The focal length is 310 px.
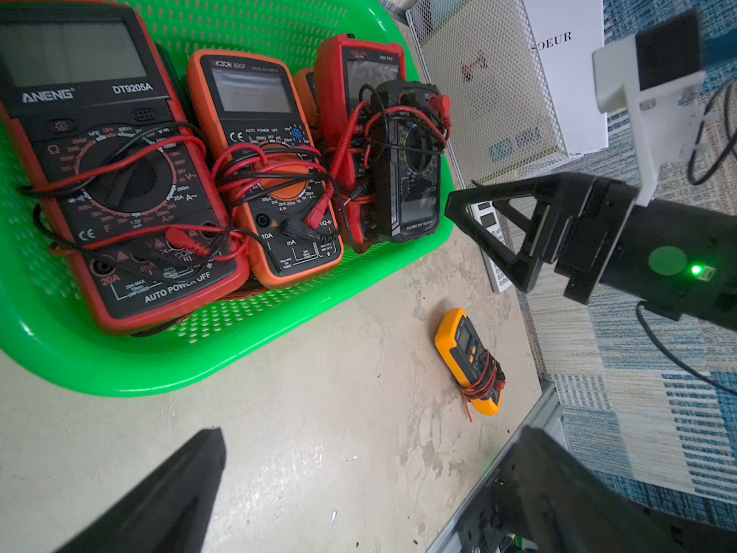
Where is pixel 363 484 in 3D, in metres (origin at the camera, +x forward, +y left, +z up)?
(0.332, 0.005, -0.205)

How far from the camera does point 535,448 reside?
0.292 ft

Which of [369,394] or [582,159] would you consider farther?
[582,159]

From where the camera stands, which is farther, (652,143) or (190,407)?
(190,407)

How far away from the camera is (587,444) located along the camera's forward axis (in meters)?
0.646

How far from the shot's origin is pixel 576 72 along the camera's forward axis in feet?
1.422

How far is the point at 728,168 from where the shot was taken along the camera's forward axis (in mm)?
431

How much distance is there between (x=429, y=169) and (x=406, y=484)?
33.1 cm

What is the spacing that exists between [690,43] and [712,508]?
2.423ft

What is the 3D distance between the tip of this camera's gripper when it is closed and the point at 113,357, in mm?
135

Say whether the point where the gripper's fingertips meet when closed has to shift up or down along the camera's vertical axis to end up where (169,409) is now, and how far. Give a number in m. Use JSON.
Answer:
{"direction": "down", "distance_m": 0.045}

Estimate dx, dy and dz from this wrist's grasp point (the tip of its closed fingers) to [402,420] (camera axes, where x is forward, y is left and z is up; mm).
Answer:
(285, -41, -117)

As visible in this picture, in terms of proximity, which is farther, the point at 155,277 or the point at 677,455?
the point at 677,455

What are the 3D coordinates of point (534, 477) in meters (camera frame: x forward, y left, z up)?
(0.089, -0.048, -0.054)

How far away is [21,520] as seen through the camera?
7.23 inches

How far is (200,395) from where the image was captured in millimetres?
250

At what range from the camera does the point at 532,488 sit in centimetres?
9.0

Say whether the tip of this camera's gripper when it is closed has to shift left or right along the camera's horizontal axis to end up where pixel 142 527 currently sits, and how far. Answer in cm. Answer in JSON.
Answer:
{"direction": "left", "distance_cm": 4.6}

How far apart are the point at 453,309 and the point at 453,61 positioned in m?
0.383

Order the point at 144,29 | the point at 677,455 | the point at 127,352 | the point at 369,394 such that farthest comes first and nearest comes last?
1. the point at 677,455
2. the point at 369,394
3. the point at 144,29
4. the point at 127,352

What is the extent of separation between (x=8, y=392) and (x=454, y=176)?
56.9 cm

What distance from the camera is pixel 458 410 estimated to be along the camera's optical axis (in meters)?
0.453

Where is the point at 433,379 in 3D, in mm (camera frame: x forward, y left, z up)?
(430, -90, -133)

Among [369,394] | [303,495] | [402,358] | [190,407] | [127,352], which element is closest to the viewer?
[127,352]

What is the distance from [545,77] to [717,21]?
8.71 inches

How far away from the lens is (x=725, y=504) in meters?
0.512

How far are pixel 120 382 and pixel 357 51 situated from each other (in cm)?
26.0
